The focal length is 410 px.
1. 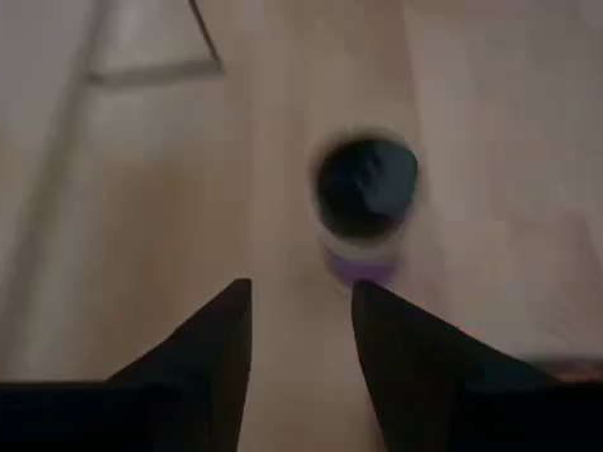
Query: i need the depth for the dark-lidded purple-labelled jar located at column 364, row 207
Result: I'd say 0.177 metres.
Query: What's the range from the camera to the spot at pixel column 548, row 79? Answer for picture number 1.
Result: That's 0.329 metres.
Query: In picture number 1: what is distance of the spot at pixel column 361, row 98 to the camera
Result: 0.351 metres.
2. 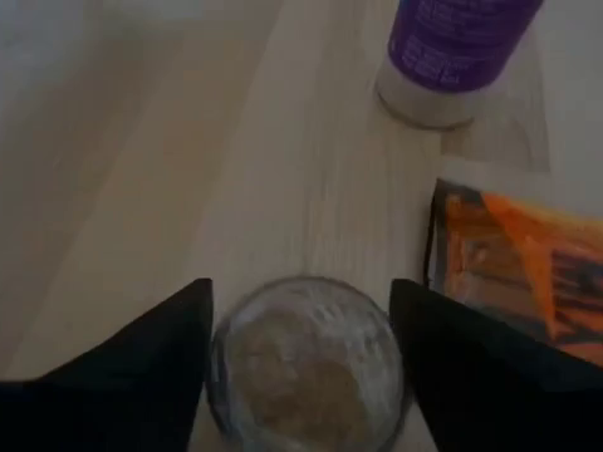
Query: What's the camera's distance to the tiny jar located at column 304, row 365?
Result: About 0.090 metres from the camera.
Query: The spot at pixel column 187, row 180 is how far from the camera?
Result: 0.165 metres or so.
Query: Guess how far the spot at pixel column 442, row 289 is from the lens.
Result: 0.135 metres.
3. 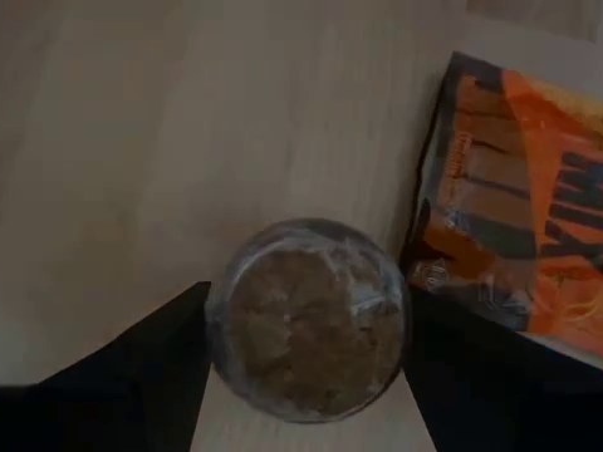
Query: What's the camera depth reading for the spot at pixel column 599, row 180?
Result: Looks like 0.127 metres.
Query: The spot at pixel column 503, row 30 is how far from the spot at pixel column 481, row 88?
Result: ~0.034 metres
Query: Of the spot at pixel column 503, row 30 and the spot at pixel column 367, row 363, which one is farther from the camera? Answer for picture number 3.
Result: The spot at pixel column 503, row 30.
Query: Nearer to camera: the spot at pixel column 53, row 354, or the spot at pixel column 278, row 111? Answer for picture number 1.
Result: The spot at pixel column 53, row 354 is closer to the camera.
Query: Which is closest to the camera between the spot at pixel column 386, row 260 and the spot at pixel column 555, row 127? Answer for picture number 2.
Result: The spot at pixel column 386, row 260, by the look of it.
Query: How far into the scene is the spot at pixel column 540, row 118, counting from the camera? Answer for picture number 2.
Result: That's 0.196 metres.
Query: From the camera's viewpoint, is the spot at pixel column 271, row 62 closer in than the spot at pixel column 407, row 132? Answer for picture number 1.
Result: nope
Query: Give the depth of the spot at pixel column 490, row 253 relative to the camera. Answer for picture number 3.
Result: Around 0.122 metres.
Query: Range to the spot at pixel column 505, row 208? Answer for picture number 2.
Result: About 0.152 metres from the camera.
